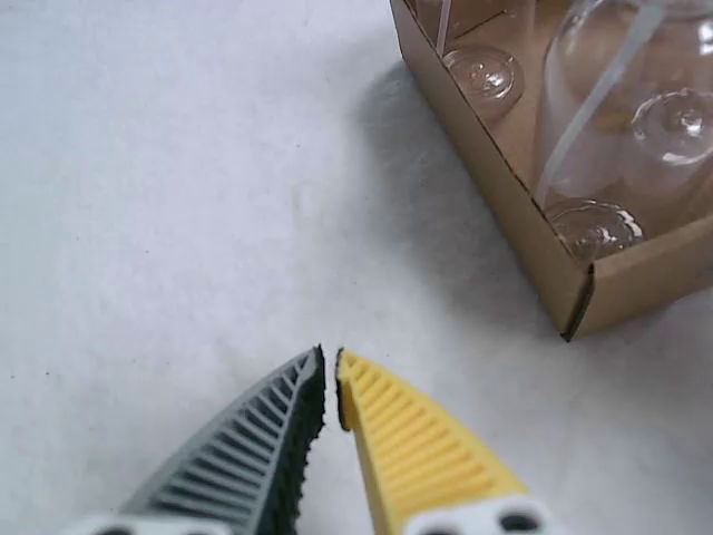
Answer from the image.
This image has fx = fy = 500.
farther item, point [300, 110] vs point [458, 361]: point [300, 110]
farther item, the bare white table @ [168, 167] vs point [91, 504]: the bare white table @ [168, 167]
farther item, point [525, 21] vs point [609, 301]: point [525, 21]
